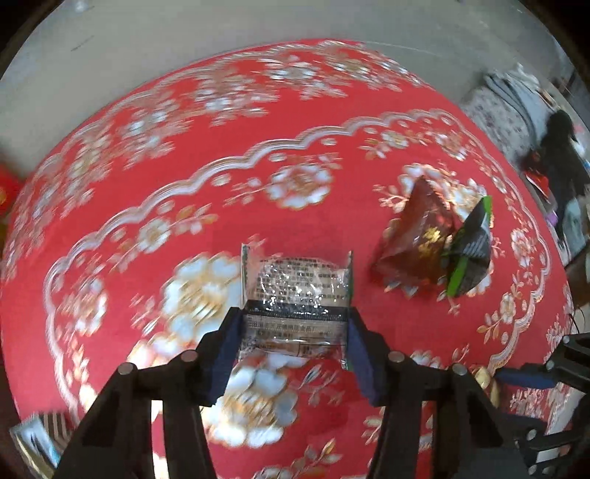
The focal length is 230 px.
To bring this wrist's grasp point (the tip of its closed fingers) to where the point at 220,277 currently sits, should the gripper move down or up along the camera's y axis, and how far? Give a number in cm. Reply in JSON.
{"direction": "up", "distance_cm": 2.0}

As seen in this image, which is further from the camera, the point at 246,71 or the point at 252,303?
the point at 246,71

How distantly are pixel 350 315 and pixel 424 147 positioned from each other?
19.9cm

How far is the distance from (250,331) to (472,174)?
0.268m

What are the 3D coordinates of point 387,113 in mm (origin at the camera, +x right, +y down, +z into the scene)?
(111, -162, 207)

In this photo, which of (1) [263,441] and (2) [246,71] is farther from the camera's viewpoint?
(2) [246,71]

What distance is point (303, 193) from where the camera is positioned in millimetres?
163

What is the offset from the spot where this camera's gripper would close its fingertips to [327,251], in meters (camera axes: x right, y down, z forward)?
(0.024, -0.036, 0.016)

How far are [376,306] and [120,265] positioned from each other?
18.9 cm

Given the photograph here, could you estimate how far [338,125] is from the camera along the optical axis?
0.193 meters

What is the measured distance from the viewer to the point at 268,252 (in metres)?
0.146

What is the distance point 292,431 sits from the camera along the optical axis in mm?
106

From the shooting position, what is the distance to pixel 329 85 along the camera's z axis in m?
0.225

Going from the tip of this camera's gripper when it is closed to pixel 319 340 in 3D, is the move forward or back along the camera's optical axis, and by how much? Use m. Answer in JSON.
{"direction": "back", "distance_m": 0.031}

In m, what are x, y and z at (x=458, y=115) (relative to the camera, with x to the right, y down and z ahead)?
(0.257, -0.214, 0.227)

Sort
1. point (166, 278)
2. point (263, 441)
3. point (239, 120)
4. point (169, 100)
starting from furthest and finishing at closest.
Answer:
point (169, 100) → point (239, 120) → point (166, 278) → point (263, 441)

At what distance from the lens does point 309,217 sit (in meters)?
0.155

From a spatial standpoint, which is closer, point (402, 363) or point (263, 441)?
point (402, 363)

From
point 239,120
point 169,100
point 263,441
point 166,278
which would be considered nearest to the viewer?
point 263,441

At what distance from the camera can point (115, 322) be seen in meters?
0.123

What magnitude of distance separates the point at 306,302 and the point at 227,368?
1.88 inches

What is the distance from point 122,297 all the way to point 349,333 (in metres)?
0.154

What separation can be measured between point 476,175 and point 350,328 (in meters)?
0.236

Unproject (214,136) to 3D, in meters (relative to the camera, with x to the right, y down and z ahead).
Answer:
(-0.073, -0.112, 0.185)

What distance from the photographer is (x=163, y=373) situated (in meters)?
0.066

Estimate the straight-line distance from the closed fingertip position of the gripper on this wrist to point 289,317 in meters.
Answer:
0.029

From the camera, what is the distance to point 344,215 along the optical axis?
15.7cm
